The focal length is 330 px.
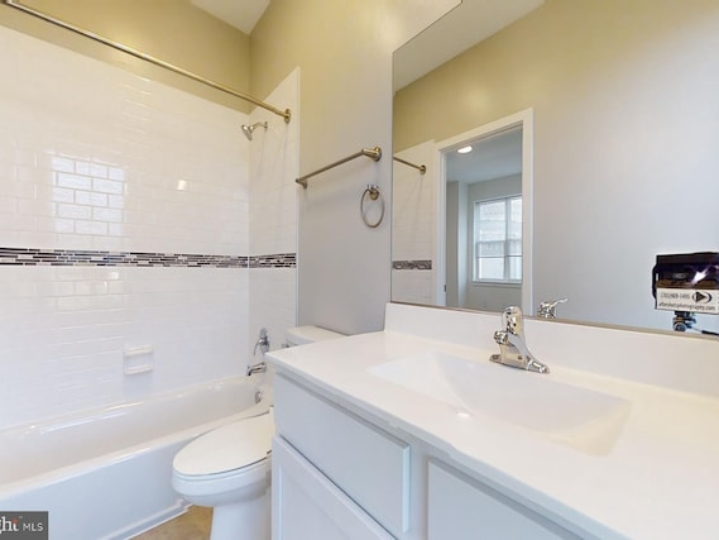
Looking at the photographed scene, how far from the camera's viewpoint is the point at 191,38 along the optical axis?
213cm

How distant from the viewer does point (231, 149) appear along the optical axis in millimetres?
2323

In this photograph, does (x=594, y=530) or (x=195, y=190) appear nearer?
(x=594, y=530)

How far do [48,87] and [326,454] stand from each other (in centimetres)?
224

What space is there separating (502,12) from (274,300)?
1.79 meters

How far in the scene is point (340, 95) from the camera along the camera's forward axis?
5.08 feet

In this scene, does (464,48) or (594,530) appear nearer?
(594,530)

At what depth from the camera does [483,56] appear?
106 centimetres

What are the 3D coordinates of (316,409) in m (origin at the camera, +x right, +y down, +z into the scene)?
(-0.10, 0.32, 0.75)

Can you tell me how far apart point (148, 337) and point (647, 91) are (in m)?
2.44

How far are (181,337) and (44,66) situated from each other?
1587 millimetres

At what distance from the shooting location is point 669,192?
2.23 ft

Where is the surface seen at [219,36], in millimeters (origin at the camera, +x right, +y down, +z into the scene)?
(-963, -1611, 2264)

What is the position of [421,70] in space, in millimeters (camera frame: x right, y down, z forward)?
(234, -748, 1216)

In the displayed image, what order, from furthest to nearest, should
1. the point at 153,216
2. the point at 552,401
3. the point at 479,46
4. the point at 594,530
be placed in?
the point at 153,216 → the point at 479,46 → the point at 552,401 → the point at 594,530

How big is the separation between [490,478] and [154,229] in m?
2.20

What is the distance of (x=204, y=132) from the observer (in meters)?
2.20

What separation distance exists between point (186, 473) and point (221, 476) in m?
0.11

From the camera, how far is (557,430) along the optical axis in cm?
66

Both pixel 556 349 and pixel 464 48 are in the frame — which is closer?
pixel 556 349

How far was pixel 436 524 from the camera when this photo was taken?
49 centimetres

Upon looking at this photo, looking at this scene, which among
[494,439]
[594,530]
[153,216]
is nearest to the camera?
[594,530]

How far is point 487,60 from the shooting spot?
1.04 m
